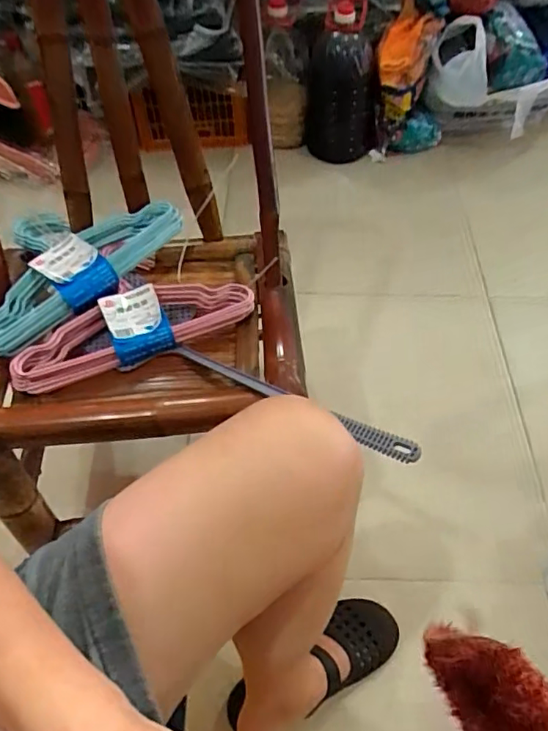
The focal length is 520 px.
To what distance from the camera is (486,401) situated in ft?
3.139

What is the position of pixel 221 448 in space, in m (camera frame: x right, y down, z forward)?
(-0.040, 0.063, 0.402)

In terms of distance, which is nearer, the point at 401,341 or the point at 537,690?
the point at 537,690

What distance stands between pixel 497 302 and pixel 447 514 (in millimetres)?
517

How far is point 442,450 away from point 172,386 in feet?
1.703

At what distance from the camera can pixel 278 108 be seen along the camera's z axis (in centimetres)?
137.6

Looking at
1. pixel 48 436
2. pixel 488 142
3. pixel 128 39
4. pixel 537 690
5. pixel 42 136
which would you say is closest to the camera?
pixel 537 690

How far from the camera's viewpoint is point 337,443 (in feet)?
1.369

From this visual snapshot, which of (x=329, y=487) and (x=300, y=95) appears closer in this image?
(x=329, y=487)

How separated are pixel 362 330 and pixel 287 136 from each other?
70.2cm

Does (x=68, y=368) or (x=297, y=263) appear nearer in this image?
(x=68, y=368)

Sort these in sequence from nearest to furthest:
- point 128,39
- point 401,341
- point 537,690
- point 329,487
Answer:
point 537,690 < point 329,487 < point 401,341 < point 128,39

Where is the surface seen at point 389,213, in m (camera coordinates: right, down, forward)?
(0.301, -0.395, 1.357)

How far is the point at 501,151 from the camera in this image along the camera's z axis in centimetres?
148.9

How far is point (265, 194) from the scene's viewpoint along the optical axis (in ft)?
2.151

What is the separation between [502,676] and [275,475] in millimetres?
202

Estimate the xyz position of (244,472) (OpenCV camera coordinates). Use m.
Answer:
(-0.021, 0.080, 0.393)

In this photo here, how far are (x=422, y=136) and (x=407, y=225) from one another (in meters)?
0.302

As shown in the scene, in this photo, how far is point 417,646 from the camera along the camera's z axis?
72.0 centimetres

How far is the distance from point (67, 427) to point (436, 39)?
1329 millimetres

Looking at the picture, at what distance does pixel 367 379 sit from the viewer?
100.1 centimetres

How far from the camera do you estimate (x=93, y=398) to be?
0.628m

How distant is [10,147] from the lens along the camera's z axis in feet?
4.478
